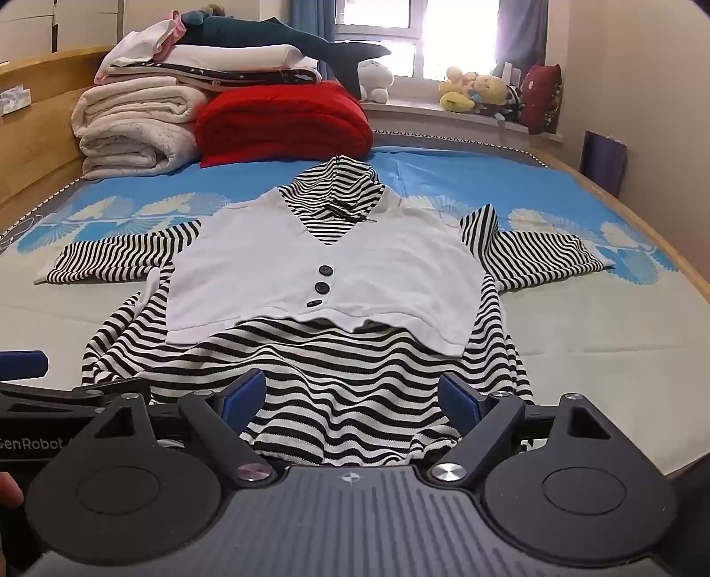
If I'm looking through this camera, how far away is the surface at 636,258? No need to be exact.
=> About 56 centimeters from the camera.
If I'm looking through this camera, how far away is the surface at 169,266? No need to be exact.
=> About 45 centimeters from the camera.
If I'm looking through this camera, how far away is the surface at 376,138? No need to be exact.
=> About 119 centimeters from the camera.
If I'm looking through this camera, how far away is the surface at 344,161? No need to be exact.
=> About 70 centimeters from the camera.
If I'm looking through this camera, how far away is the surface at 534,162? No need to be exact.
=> About 114 centimeters from the camera.
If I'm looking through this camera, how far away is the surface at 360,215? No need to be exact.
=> About 62 centimeters from the camera.
